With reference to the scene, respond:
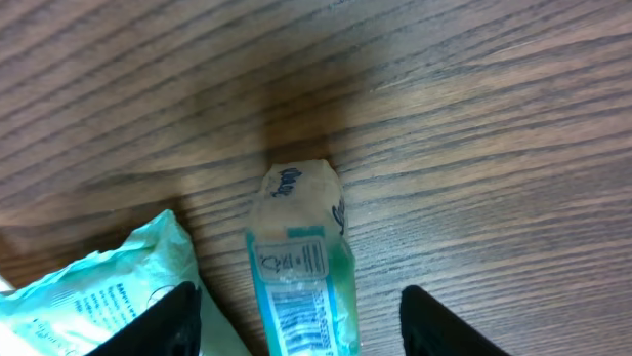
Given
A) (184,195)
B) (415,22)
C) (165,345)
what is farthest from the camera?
(184,195)

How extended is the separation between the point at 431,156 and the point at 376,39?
4.9cm

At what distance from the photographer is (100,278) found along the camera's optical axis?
112mm

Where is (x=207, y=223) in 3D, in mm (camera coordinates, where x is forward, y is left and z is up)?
(140, 46, -19)

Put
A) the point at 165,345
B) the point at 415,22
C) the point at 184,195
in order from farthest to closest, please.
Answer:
the point at 184,195 → the point at 415,22 → the point at 165,345

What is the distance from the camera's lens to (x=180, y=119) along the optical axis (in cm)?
12.4

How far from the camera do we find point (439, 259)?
14.7cm

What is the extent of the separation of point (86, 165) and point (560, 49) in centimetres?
18.2

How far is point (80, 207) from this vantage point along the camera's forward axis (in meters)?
0.137

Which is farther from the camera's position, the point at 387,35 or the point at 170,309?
the point at 387,35

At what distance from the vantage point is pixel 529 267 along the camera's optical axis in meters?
0.149

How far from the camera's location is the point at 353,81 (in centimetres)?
12.0

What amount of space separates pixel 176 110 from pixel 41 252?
0.310ft

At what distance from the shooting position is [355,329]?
9.7cm

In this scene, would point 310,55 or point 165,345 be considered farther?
point 310,55

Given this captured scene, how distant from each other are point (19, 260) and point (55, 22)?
106mm

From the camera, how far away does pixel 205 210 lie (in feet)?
0.451

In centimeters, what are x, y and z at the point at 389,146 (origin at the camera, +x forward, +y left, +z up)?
(12.8, -2.8, 1.2)

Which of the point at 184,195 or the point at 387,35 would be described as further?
the point at 184,195

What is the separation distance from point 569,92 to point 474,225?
60 millimetres

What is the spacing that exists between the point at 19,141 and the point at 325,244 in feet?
0.426

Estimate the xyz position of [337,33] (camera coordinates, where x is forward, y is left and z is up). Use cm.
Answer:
(11.4, -0.7, 5.0)

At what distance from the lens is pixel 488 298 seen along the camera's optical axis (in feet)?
0.507
